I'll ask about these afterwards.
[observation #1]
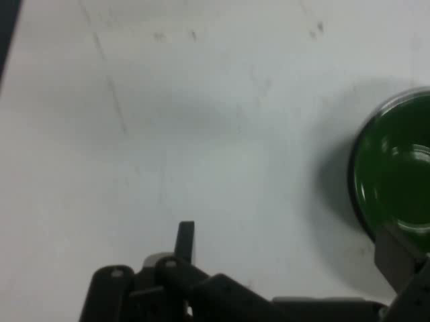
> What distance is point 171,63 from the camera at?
41.3 centimeters
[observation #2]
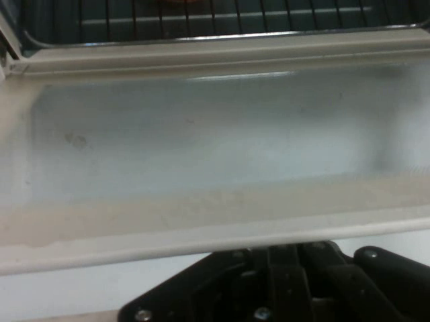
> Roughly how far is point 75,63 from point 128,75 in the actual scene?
4.7 centimeters
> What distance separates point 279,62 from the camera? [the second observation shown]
38.7 centimeters
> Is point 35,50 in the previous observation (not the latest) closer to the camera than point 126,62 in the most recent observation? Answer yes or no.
no
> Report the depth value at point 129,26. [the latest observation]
38.6 centimeters
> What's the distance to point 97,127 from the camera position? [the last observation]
37.4 centimeters
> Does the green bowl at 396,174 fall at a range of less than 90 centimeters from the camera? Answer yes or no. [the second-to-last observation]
yes
